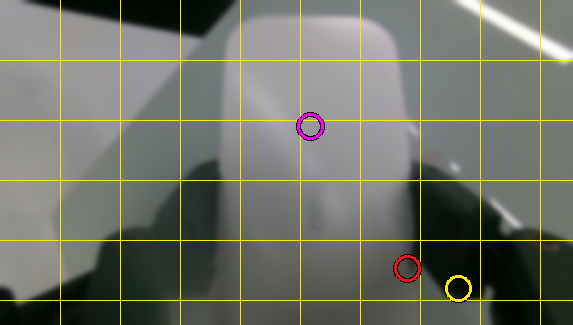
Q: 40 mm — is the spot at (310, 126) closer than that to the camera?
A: Nope
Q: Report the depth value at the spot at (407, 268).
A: 84 mm
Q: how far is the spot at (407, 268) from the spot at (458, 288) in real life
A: 15 mm
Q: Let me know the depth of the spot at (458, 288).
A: 71 mm
